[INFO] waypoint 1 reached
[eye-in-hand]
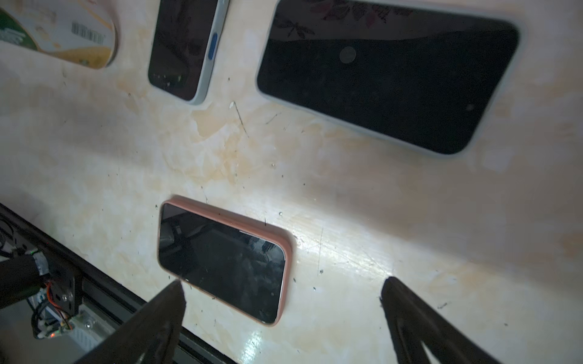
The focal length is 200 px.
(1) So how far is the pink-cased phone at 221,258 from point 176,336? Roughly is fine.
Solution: about 0.11 m
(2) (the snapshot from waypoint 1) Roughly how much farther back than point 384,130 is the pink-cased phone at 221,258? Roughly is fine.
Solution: about 0.06 m
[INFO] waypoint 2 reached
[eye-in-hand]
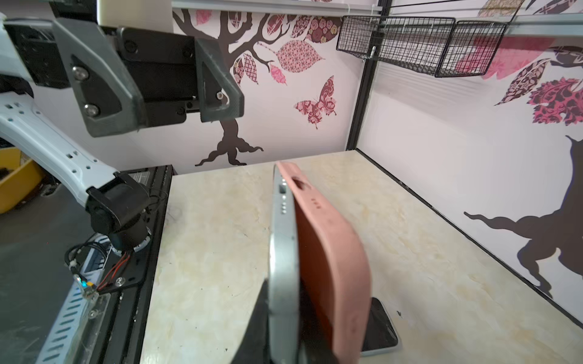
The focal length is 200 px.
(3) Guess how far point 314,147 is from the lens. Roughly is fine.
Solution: about 0.87 m
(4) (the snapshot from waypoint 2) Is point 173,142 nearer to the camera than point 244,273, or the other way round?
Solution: point 244,273
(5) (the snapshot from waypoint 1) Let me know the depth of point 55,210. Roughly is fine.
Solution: about 0.32 m
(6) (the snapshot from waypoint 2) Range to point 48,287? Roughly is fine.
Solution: about 0.36 m
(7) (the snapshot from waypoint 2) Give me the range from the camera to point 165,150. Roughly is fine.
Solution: about 0.69 m
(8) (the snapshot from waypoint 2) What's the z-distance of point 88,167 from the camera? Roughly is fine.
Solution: about 0.35 m
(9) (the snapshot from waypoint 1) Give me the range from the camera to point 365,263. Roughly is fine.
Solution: about 0.15 m
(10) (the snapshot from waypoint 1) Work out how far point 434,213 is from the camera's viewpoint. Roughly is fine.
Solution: about 0.13 m
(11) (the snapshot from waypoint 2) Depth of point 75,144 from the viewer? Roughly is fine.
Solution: about 0.35 m
